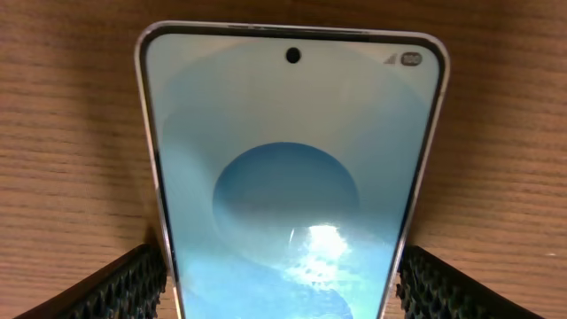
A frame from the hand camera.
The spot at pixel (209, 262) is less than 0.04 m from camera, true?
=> No
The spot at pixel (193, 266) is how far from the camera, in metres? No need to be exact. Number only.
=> 0.09
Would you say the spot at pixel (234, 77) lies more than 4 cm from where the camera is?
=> Yes
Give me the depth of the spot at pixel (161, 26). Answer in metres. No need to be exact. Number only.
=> 0.07
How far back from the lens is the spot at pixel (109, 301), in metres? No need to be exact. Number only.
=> 0.07
